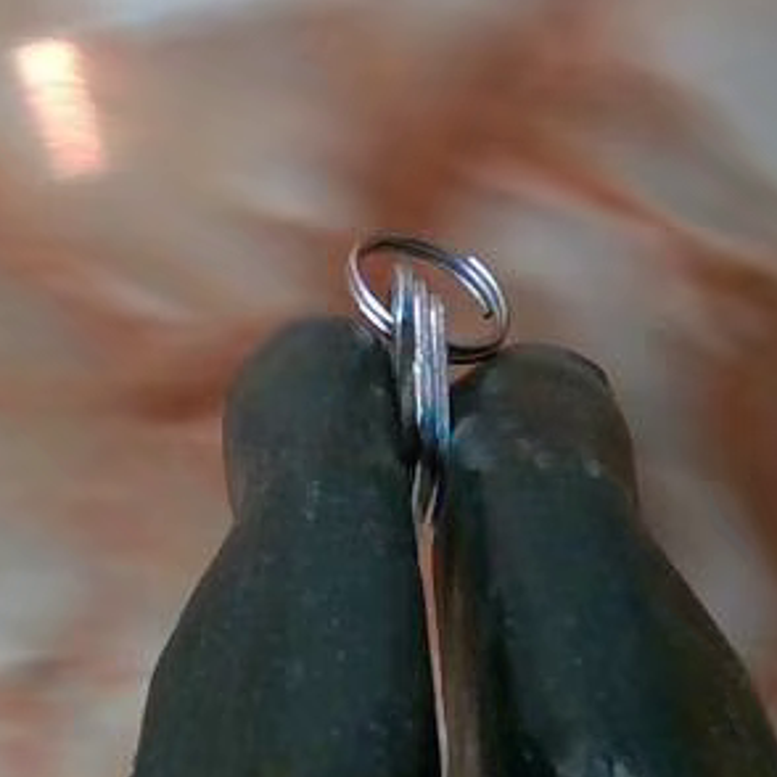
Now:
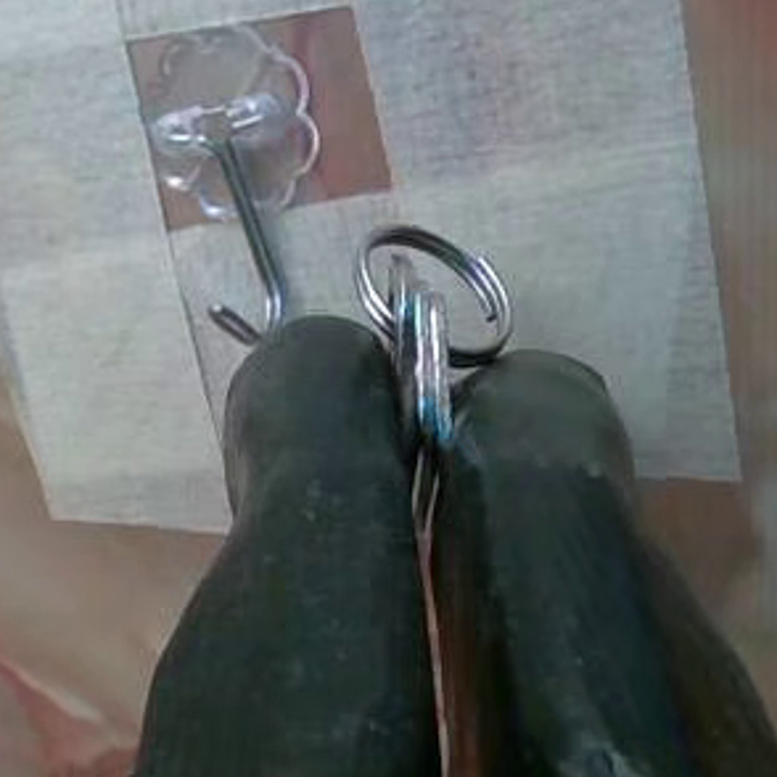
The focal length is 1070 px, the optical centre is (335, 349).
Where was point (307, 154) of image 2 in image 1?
out of view
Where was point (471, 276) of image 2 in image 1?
moved
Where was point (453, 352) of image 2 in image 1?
moved
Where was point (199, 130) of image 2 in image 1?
out of view
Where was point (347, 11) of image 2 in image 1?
out of view
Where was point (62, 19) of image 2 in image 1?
out of view
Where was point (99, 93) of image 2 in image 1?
out of view
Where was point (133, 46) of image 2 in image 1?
out of view
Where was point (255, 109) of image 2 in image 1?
out of view
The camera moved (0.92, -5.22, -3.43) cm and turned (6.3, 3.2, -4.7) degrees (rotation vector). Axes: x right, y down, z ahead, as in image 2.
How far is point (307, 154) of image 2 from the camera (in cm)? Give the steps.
Same point in image 1: out of view, so can't triangulate
Depth ≈ 11.8 cm
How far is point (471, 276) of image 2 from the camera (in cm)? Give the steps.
Same point in image 1: it moved, so can't triangulate
Depth ≈ 11.7 cm
